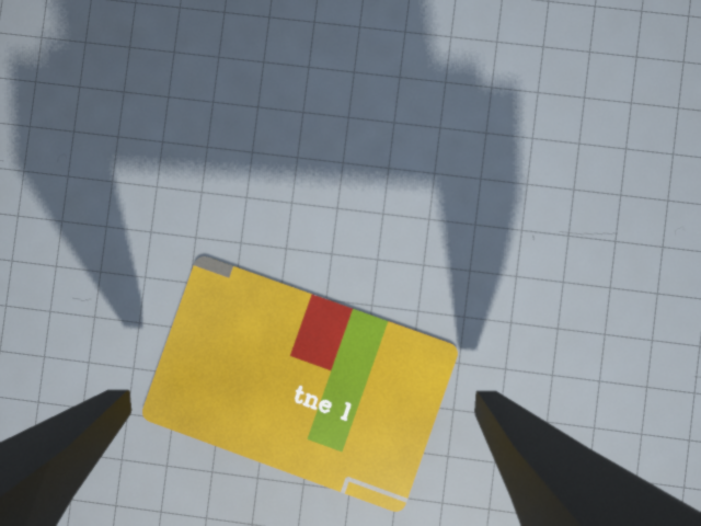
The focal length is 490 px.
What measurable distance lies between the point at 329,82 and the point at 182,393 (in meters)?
0.107

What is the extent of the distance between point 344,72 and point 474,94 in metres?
0.041

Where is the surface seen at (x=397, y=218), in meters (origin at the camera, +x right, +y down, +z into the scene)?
(0.014, -0.014, 0.151)

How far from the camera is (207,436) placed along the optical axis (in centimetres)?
15.1

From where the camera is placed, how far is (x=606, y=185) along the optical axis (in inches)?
5.89

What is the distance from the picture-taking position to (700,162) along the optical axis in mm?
149

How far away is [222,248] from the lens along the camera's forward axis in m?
0.152

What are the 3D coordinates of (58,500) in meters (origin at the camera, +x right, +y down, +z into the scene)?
(-0.060, 0.049, 0.100)

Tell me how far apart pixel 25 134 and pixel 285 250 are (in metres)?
0.090

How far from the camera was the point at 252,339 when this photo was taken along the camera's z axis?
151mm

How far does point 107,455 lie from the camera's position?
0.499 ft

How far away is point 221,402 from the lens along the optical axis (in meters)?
0.151

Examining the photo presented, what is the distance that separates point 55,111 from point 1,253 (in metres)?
0.048

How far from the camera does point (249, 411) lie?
150 millimetres
